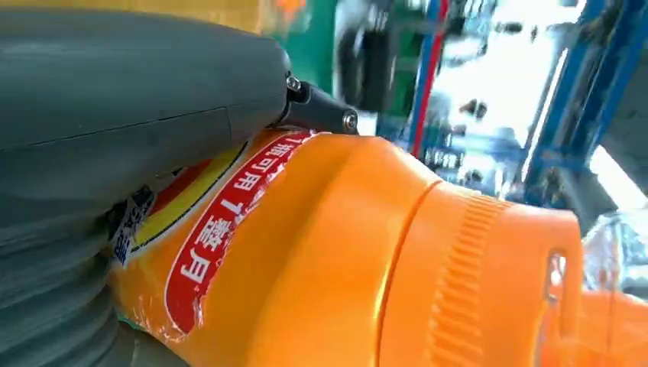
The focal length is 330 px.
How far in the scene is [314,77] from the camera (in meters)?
0.706

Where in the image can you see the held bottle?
(321, 253)
